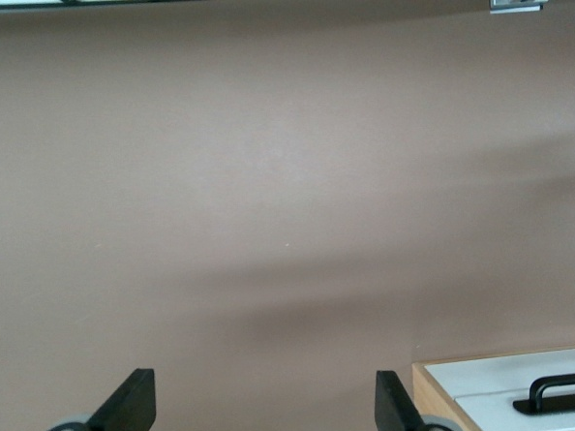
vertical error from the gripper axis to the handle, wrist view (m; use signs: + is up) = -0.129
left or right from the fingertips to the handle = right
the handle ahead of fingertips along the tool axis (m) = 0.254
